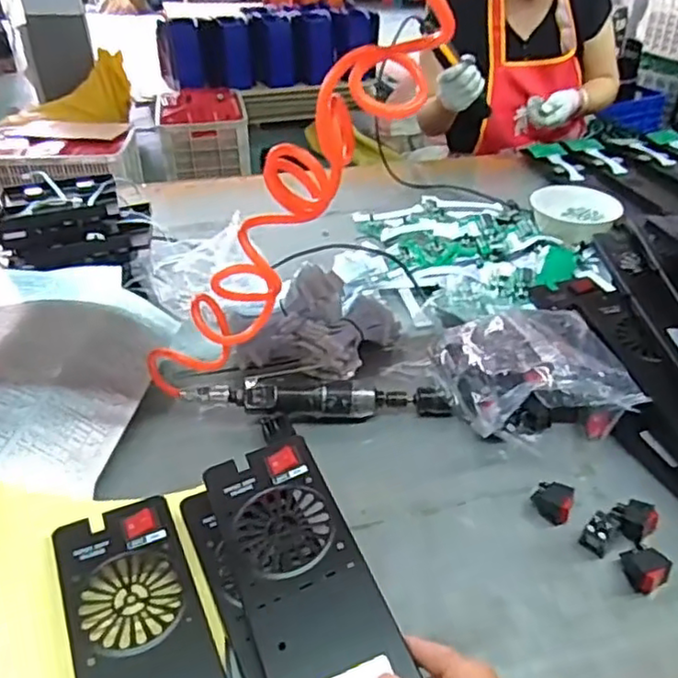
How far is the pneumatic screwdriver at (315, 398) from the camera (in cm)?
69.7
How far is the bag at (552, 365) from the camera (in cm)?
69.2
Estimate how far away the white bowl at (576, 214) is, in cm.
107.7
